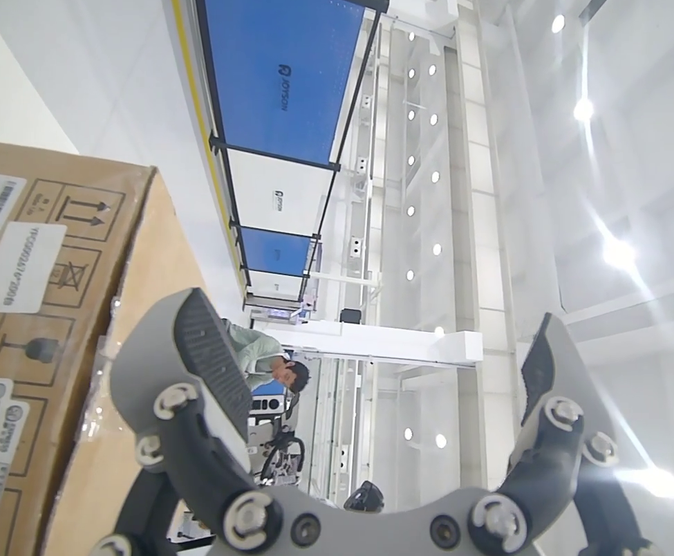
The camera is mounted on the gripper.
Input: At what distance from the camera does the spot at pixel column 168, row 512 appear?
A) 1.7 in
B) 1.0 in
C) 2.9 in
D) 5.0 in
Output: C
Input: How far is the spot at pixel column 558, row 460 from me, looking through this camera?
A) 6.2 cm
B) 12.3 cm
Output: A
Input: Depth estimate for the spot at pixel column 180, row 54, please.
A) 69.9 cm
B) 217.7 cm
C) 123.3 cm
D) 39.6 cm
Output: B
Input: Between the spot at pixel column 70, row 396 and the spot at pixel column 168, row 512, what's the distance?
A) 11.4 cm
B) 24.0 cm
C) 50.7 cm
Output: A
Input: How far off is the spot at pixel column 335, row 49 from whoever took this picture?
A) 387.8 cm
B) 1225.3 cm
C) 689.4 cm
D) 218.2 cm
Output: D
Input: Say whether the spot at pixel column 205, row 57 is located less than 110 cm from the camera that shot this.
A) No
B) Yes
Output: A
